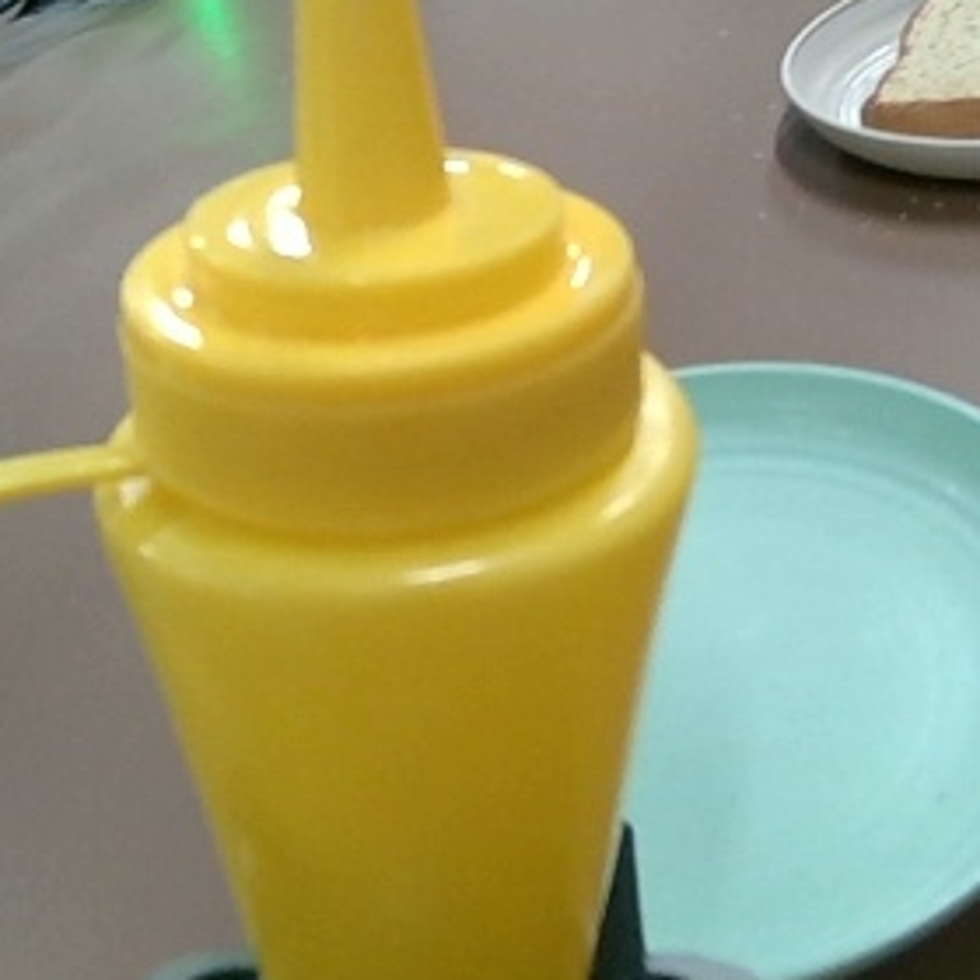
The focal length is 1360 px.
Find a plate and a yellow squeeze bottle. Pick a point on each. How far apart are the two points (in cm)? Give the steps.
Plate: at (887, 670), depth: about 31.5 cm
Yellow squeeze bottle: at (397, 526), depth: about 8.5 cm
Offset in the image plane: about 9.9 cm
Depth offset = 31.5 - 8.5 = 23.0 cm
Distance = sqrt(offset in the image plane^2 + depth offset^2) = sqrt(9.9^2 + 23.0^2) = 25.0 cm
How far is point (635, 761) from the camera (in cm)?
30.9
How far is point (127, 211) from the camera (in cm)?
67.2
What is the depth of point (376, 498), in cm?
8.4
